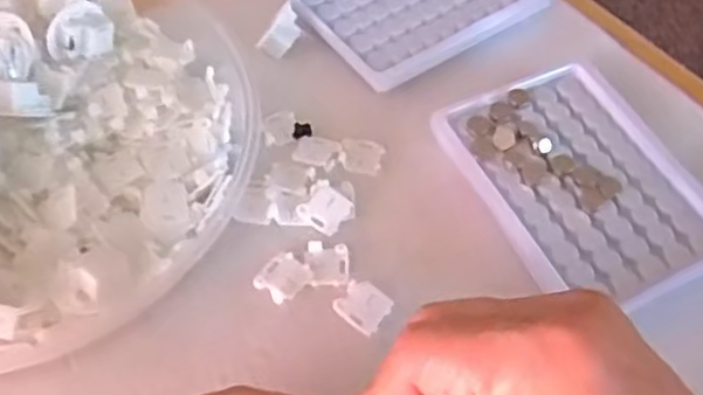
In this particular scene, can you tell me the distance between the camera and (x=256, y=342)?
0.33 metres

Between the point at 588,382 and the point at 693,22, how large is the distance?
5.142ft

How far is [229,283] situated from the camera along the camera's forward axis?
1.127 feet

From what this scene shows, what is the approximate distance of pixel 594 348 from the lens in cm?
19.6

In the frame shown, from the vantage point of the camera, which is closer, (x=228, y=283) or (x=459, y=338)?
(x=459, y=338)

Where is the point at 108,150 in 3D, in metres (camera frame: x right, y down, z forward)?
(-0.113, -0.022, 0.361)

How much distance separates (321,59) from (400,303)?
153 mm

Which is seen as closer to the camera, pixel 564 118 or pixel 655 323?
pixel 655 323

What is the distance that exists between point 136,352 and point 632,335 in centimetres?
20.7

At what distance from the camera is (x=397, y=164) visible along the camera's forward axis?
379 millimetres

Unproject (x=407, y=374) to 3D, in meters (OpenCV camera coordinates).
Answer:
(0.016, 0.049, 0.213)

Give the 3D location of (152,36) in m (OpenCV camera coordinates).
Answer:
(-0.102, -0.083, 0.396)

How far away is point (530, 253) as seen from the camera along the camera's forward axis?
0.34 metres

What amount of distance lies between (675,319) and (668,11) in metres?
1.42

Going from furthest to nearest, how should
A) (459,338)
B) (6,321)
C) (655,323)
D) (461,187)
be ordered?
(461,187) > (655,323) > (6,321) > (459,338)

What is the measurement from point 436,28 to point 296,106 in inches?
3.65

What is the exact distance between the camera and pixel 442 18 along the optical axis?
0.43 m

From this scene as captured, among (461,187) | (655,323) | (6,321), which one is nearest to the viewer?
(6,321)

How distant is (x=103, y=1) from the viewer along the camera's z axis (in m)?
0.40

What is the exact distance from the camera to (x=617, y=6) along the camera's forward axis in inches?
61.39

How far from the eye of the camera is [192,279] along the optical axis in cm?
34.5

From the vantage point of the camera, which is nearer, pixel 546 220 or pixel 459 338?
pixel 459 338

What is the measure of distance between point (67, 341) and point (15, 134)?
10.5 centimetres
